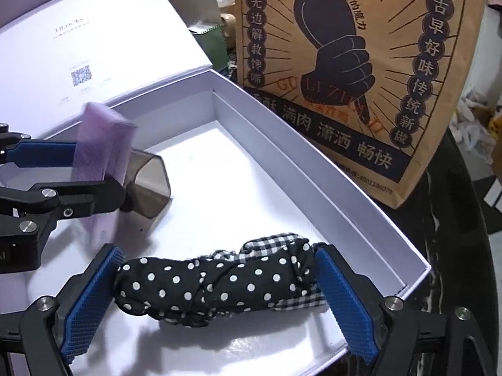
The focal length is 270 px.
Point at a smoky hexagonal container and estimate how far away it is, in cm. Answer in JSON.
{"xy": [148, 189], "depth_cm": 17.9}
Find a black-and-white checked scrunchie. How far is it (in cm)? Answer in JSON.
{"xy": [269, 244], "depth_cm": 14.4}
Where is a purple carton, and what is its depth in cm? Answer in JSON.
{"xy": [101, 156], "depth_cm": 13.8}
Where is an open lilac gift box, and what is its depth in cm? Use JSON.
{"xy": [370, 205], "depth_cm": 11.5}
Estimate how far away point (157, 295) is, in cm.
9.3
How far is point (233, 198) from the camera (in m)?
0.196
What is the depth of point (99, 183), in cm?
13.1
